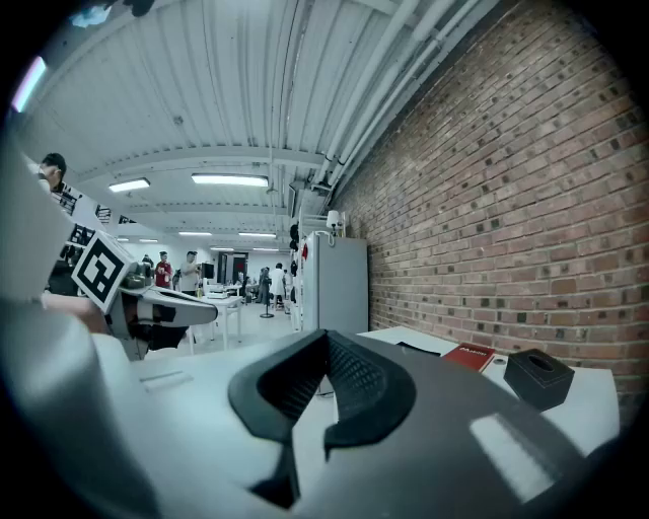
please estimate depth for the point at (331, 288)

roughly 129.1 centimetres

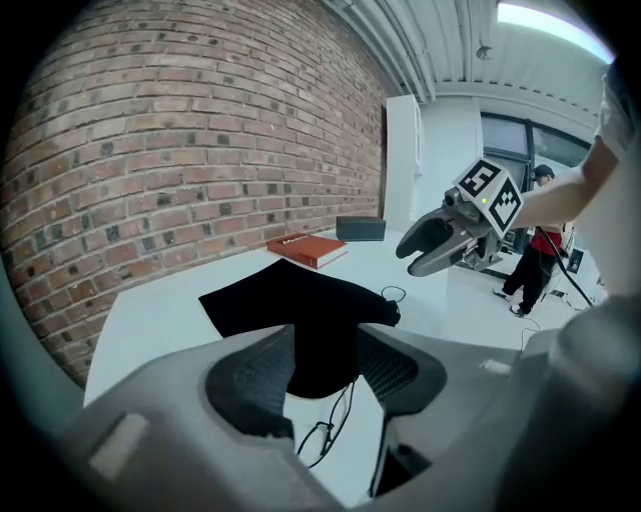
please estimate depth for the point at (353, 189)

roughly 99.0 centimetres

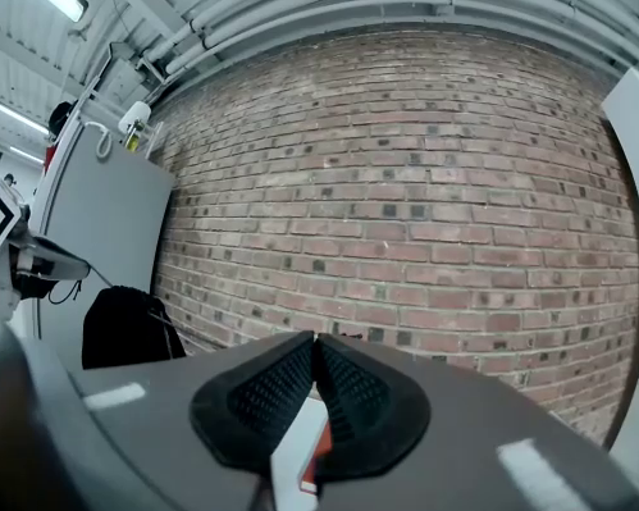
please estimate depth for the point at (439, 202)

roughly 48.5 centimetres

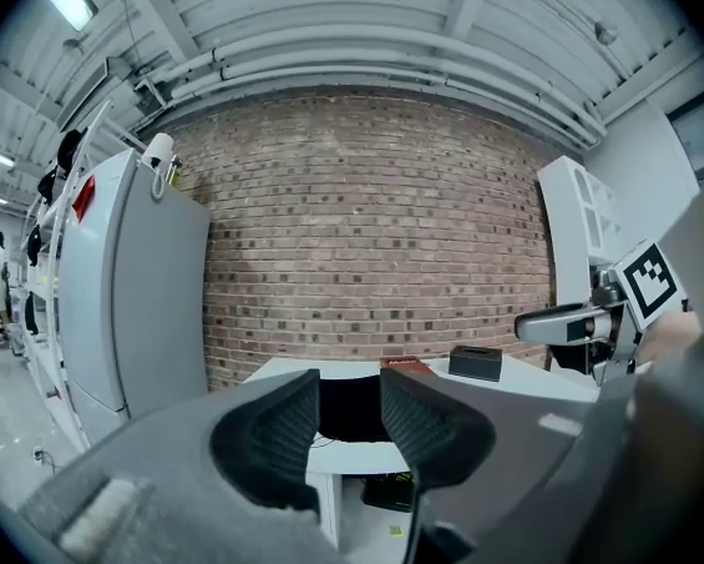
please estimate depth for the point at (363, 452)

roughly 32.0 centimetres

